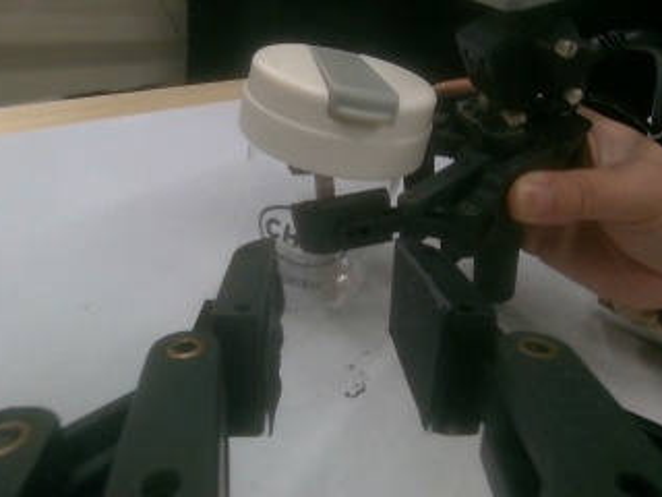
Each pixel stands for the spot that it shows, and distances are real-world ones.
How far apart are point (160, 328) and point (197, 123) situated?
24.9 centimetres

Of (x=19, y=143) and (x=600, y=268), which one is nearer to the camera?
(x=600, y=268)

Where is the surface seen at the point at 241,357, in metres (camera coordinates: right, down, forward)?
(-0.016, 0.019, 0.077)

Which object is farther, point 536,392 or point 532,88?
point 532,88

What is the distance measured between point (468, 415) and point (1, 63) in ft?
5.410

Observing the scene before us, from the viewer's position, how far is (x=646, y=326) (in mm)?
241

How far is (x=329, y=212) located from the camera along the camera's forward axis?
176 millimetres

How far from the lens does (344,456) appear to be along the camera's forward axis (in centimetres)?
17.7

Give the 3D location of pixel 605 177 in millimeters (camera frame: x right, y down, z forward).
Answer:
(102, -27, 177)

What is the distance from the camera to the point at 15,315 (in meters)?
0.189

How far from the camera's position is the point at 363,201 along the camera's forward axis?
0.581 ft

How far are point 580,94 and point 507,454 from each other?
146 millimetres

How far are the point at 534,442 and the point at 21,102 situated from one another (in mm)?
1718

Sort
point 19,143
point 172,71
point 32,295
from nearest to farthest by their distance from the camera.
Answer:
1. point 32,295
2. point 19,143
3. point 172,71

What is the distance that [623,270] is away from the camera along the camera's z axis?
0.212 metres

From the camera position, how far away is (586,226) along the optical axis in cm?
21.3

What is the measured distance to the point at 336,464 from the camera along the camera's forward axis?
17.3 centimetres

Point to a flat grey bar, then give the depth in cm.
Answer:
(354, 83), 16.5 cm
